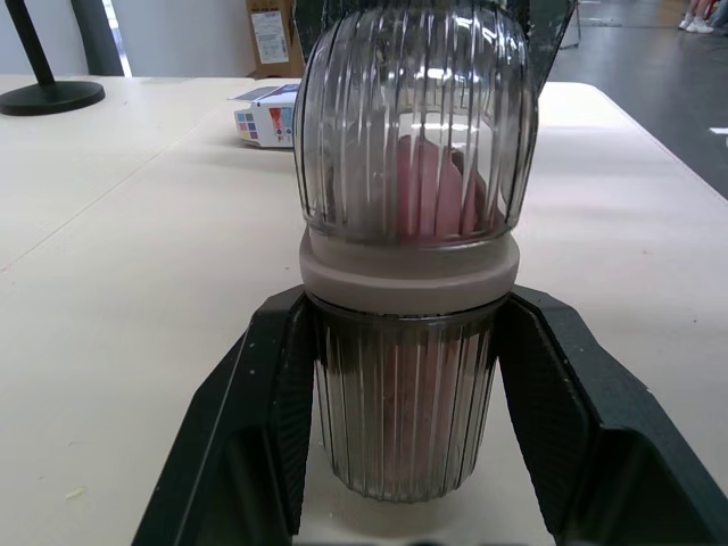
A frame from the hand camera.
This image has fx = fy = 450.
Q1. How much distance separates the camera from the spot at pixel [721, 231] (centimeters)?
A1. 25.2 cm

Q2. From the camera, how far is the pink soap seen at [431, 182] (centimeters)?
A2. 6.6 cm

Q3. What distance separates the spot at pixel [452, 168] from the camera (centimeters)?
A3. 6.6 cm

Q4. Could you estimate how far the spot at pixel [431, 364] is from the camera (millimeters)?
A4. 79 mm

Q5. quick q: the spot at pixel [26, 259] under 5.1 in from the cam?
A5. nope

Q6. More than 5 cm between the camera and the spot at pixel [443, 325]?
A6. yep

